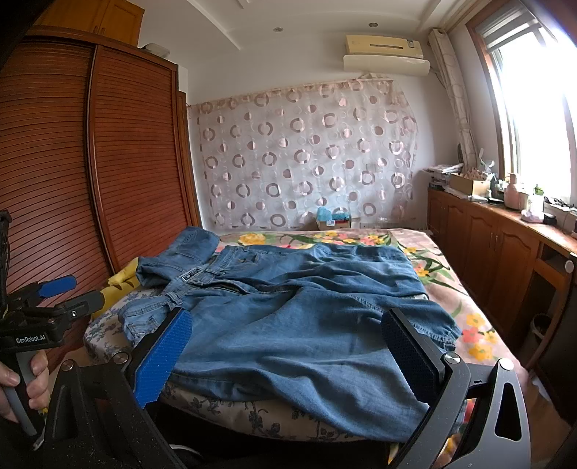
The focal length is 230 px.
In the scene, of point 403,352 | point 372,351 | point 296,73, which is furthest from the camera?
point 296,73

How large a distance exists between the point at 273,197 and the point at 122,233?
1.532m

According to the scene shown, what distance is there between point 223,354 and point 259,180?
2149 mm

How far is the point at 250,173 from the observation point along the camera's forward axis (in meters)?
2.207

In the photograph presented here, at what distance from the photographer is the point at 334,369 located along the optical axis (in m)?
0.150

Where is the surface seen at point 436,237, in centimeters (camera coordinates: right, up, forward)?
(135.7, 0.3, 179.1)

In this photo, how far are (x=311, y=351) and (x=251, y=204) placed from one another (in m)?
2.184

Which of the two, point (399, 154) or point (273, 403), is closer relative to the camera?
point (273, 403)

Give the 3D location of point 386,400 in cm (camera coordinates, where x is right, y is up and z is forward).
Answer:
(6.9, -11.3, 11.8)

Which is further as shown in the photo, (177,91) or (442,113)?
(442,113)

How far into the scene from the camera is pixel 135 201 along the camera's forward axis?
97.5 cm

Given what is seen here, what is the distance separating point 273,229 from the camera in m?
2.311

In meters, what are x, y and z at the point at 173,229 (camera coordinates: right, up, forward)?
(-0.700, 0.041, 1.278)

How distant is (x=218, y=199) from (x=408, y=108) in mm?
2155

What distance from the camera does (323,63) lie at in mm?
1803

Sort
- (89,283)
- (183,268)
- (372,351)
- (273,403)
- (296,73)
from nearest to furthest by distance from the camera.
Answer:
(273,403) → (372,351) → (183,268) → (89,283) → (296,73)

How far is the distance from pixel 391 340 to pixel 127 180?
1.220 meters

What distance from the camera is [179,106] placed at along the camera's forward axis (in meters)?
1.290

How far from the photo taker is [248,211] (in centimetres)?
230.6

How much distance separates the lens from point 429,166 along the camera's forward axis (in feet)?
6.067

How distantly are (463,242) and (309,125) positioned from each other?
65.67 inches

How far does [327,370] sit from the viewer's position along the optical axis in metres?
0.149

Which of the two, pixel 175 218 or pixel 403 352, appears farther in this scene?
pixel 175 218
